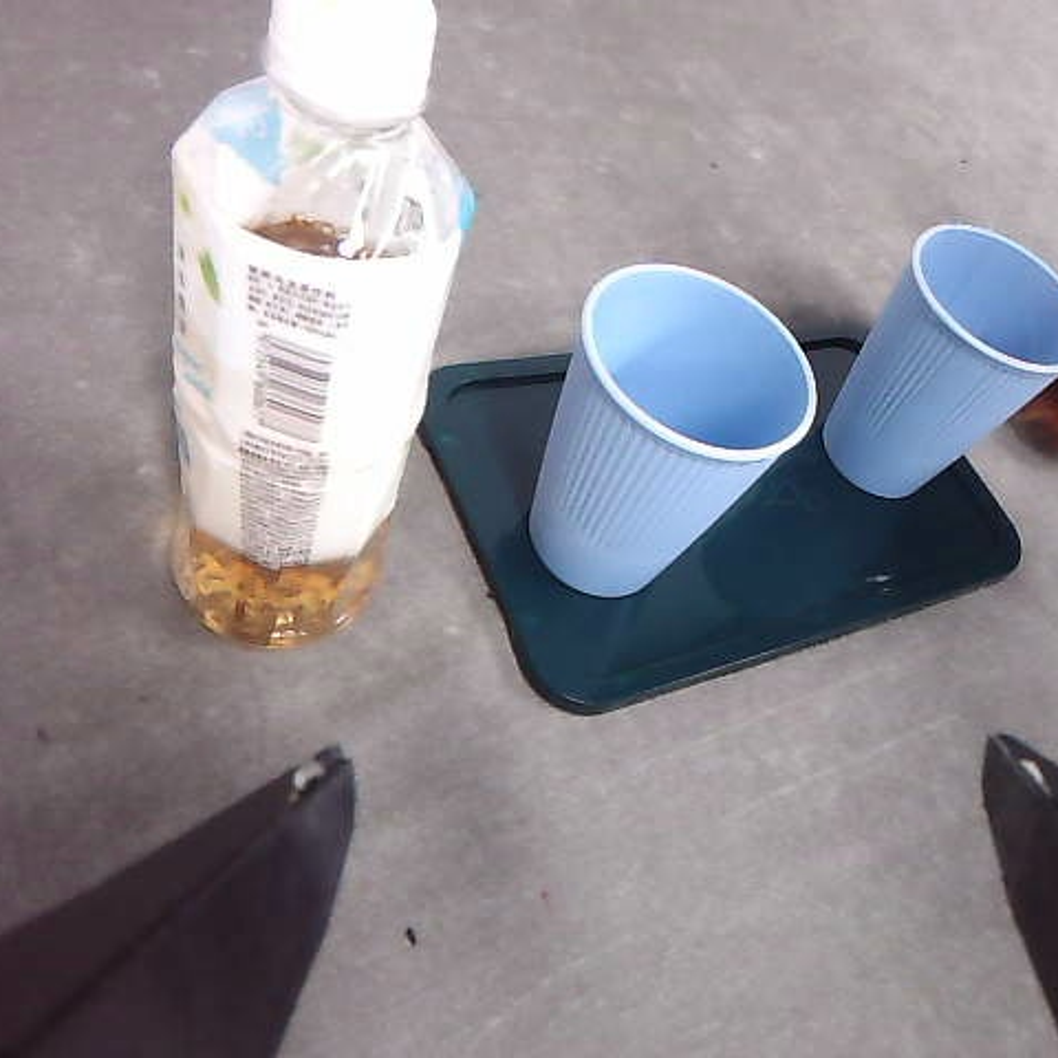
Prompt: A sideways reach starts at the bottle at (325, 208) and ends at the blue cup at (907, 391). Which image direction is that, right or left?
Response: right

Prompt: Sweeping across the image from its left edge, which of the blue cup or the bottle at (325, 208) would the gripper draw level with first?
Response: the bottle

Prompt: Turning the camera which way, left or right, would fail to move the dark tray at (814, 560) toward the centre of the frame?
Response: left

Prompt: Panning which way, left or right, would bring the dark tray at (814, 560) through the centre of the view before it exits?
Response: right

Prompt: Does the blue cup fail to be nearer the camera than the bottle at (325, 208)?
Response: yes

